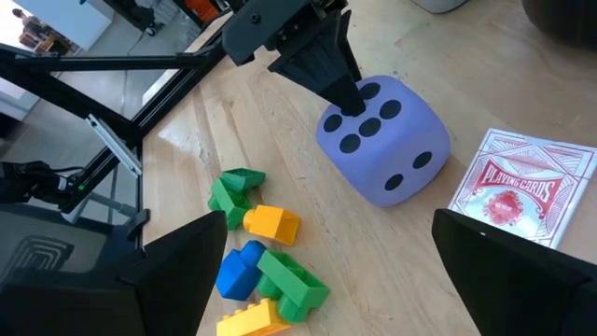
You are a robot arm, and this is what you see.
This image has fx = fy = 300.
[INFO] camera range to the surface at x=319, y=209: 0.31 m.
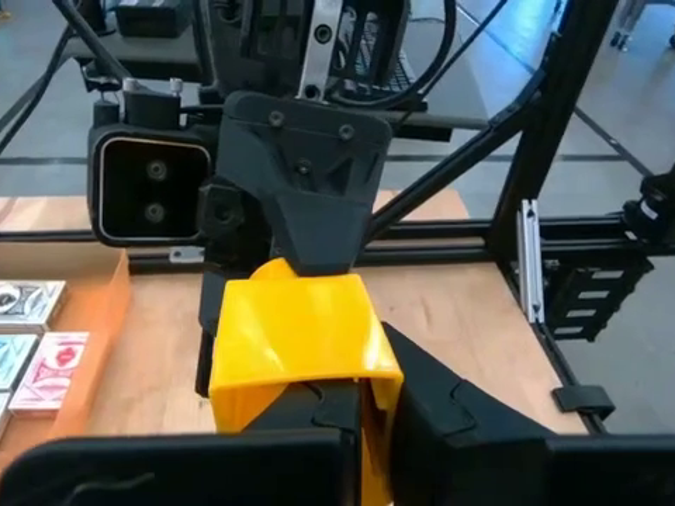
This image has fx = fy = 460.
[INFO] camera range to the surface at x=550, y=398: 0.49 m.
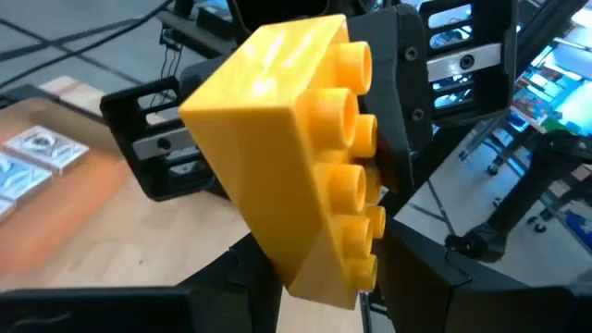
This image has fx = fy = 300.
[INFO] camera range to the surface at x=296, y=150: 0.05 m.
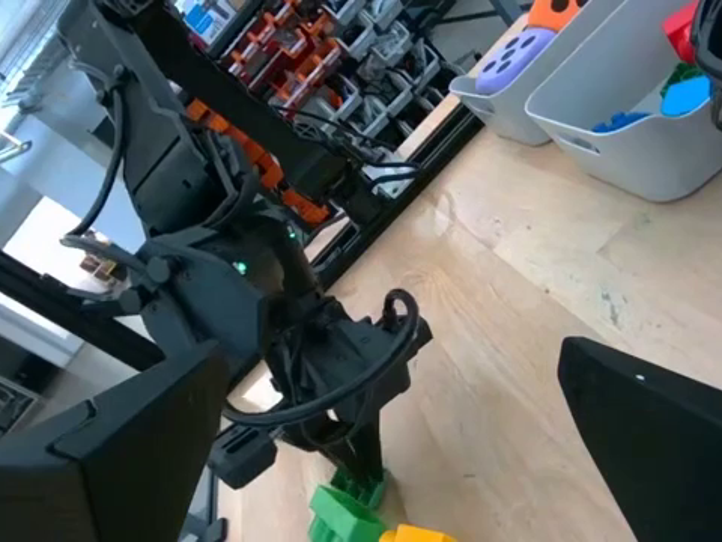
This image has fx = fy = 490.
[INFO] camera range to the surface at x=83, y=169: 4.58 m.
